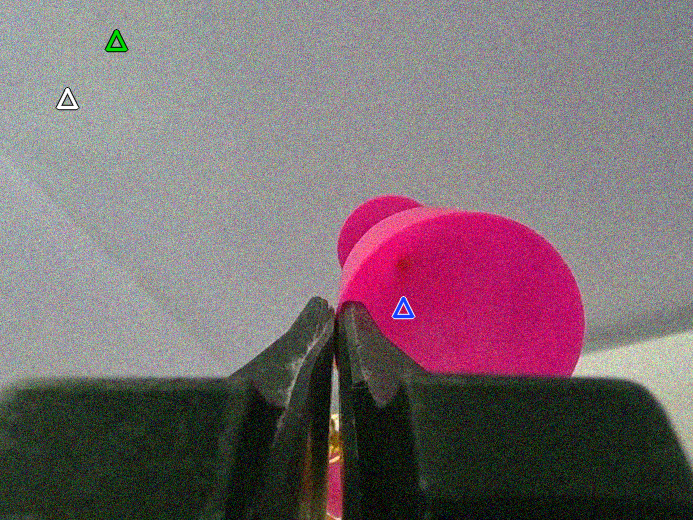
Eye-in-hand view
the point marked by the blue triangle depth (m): 0.154
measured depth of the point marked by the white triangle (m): 0.716
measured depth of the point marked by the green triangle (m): 0.633
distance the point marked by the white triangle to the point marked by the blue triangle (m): 0.801
